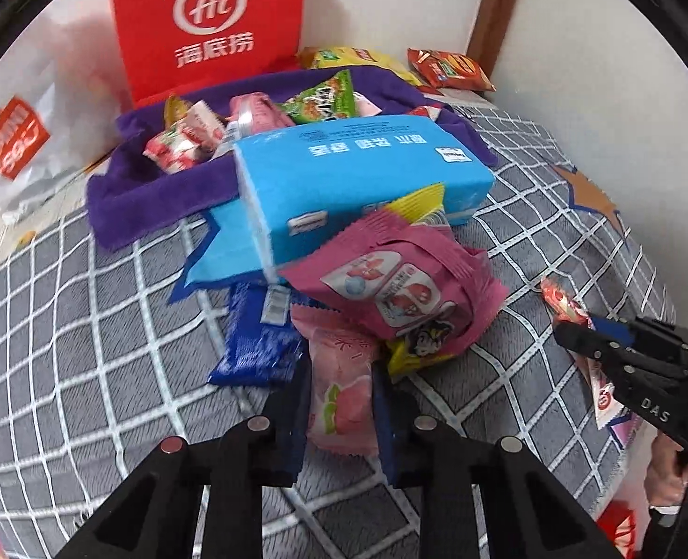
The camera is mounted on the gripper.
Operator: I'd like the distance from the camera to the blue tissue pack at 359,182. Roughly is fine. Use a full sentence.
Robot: By my estimate, the blue tissue pack at 359,182 is 142 mm from the camera.
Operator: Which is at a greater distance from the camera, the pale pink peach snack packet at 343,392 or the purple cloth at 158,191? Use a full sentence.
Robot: Between the pale pink peach snack packet at 343,392 and the purple cloth at 158,191, the one lying at greater depth is the purple cloth.
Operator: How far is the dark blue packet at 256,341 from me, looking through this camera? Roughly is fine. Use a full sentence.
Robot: The dark blue packet at 256,341 is at a depth of 130 mm.
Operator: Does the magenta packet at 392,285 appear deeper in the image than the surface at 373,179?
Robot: no
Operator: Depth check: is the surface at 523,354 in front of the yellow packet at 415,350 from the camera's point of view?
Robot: no
